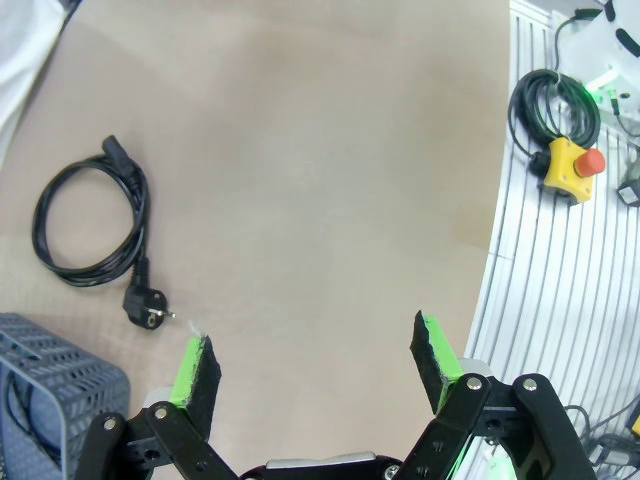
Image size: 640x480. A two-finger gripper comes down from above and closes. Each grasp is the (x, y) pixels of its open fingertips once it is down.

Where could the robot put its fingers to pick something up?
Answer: [[82, 295], [87, 257]]

